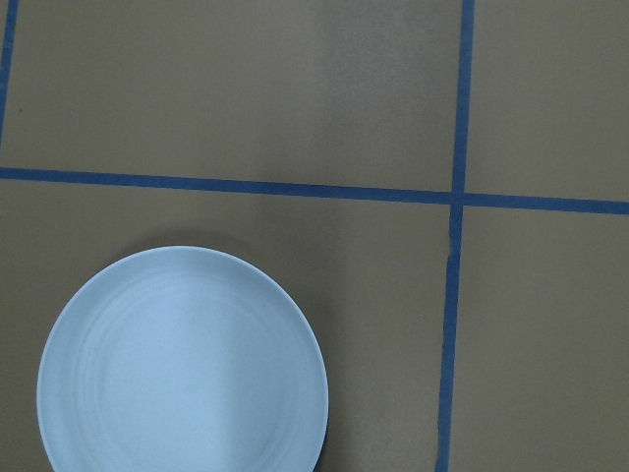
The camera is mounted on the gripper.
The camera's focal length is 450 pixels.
the surface at (314, 270) depth estimate:
14.6 inches.
the surface at (182, 29) to the surface at (558, 206) dist:
13.5 inches.
the surface at (335, 197) → the surface at (145, 276) length:
6.6 inches.
true distance the surface at (106, 431) to the surface at (475, 210):
13.7 inches.
depth of the surface at (335, 197):
14.7 inches.
depth reading for the surface at (558, 206):
14.0 inches.
